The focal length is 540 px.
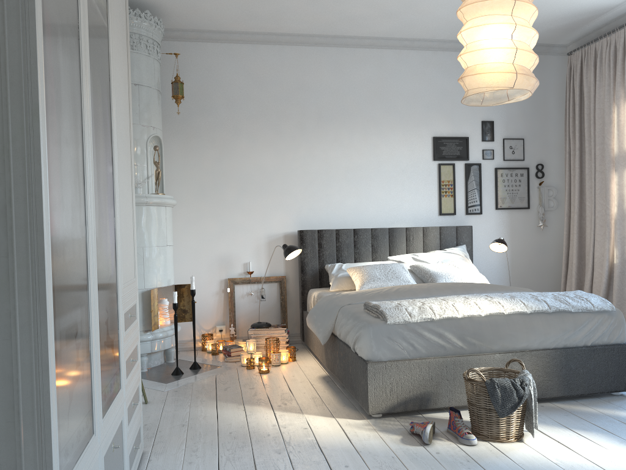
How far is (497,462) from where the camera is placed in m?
2.35

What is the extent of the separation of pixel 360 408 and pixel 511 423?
2.88 feet

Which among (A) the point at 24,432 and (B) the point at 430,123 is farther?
(B) the point at 430,123

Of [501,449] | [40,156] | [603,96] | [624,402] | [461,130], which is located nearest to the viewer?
[40,156]

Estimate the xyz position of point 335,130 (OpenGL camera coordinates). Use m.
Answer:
(0.21, 1.08, -5.09)

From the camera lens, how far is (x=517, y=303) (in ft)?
10.2

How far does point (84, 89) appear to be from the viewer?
158cm

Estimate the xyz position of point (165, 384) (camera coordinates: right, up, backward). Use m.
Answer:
(-1.01, -0.96, -3.73)

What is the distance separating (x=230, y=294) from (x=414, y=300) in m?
2.12

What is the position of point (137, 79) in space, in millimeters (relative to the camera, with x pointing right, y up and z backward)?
(-1331, 1249, -4105)

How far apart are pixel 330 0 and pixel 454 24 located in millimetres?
1253

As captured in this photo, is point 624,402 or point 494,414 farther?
point 624,402

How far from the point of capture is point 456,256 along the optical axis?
4.93 meters

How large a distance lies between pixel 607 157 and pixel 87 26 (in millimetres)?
4387

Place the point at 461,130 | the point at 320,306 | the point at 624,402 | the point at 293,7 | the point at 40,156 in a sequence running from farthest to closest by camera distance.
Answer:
the point at 461,130 → the point at 293,7 → the point at 320,306 → the point at 624,402 → the point at 40,156

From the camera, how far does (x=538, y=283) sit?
216 inches

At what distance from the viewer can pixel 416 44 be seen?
5140 millimetres

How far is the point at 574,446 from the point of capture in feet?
8.21

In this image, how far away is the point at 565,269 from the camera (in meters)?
5.19

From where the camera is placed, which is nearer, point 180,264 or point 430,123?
point 180,264

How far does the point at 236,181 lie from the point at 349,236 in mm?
1145

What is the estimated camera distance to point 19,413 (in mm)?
1147

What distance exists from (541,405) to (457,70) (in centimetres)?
343
